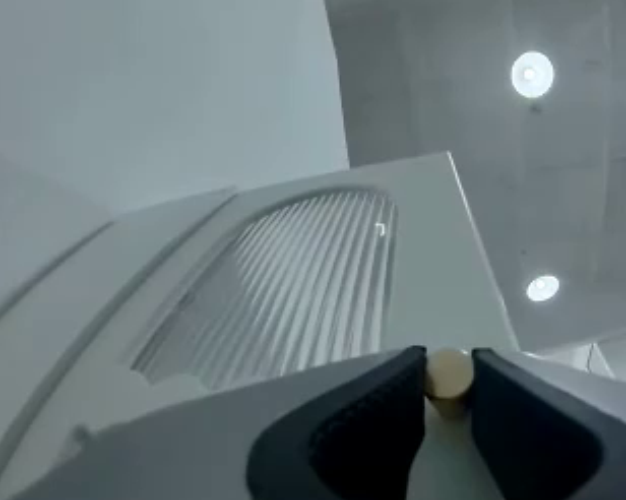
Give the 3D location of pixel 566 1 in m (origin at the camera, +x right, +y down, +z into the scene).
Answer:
(3.039, -3.364, 2.287)

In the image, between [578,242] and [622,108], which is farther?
[578,242]

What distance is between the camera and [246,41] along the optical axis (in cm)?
93.8

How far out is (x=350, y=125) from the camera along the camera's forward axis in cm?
452.1

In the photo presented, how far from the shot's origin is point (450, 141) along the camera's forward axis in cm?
407.7

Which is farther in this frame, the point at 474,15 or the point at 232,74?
the point at 474,15

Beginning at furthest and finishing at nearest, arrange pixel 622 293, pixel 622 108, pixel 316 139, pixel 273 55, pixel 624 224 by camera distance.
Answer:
1. pixel 622 293
2. pixel 624 224
3. pixel 622 108
4. pixel 316 139
5. pixel 273 55

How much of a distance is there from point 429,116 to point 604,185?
3.223m

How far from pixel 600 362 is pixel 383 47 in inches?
259.45

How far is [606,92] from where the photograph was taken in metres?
2.663

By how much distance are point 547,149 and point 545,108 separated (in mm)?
657

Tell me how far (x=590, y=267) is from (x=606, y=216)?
3.721 ft

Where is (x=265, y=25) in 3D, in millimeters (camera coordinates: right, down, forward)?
(-243, -823, 1046)

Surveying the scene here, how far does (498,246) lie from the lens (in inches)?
183.32

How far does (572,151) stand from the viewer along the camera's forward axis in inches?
131.88

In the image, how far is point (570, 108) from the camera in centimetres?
304.6

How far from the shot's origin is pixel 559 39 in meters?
2.615
